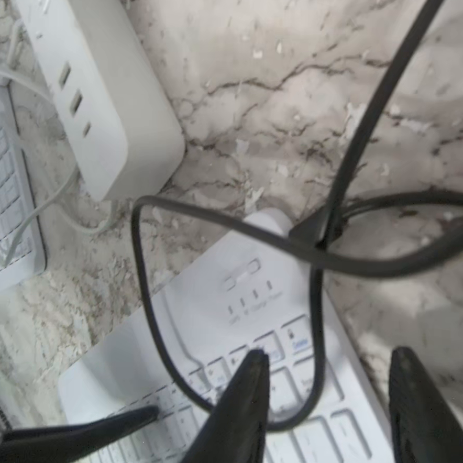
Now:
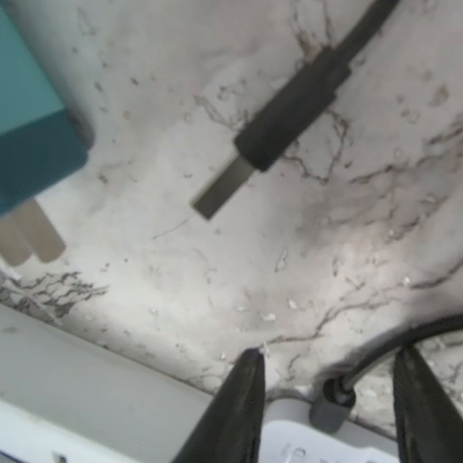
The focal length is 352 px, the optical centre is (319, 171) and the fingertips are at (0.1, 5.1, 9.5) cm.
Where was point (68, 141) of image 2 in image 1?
out of view
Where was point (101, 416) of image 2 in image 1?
[110, 60]
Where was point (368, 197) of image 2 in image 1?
out of view
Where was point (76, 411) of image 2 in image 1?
[99, 45]
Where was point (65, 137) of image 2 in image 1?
out of view
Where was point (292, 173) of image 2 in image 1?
out of view
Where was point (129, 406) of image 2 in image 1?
[128, 73]
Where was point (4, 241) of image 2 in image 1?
out of view
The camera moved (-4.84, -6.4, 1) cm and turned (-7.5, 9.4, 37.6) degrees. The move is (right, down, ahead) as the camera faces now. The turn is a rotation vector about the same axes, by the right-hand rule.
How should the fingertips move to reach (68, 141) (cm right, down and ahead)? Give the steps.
Match in image 1: out of view, so can't triangulate
Depth ≈ 7.9 cm
Right of the camera = (x − centre x) × depth ÷ focal length = (68 − 319) × 7.9 ÷ 352 = -5.6 cm
Down from the camera = (y − centre y) × depth ÷ focal length = (141 − 171) × 7.9 ÷ 352 = -0.7 cm
Offset = (right, down, depth) − fingertips = (-5.6, -0.7, 7.9) − (0.1, 5.1, 9.5) = (-5.7, -5.8, -1.6) cm
Between the fingers? no
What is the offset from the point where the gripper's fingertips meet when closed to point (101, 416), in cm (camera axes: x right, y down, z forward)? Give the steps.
Match in image 1: (110, 60)
Lens distortion: small, but non-square pixels can throw off triangulation
Depth ≈ 11.3 cm
Right of the camera ≈ -7.0 cm
Down from the camera ≈ 7.4 cm
Offset = (right, down, depth) − fingertips = (-7.0, 7.4, 11.3) − (0.1, 5.1, 9.5) = (-7.1, 2.3, 1.8) cm
Between the fingers? no
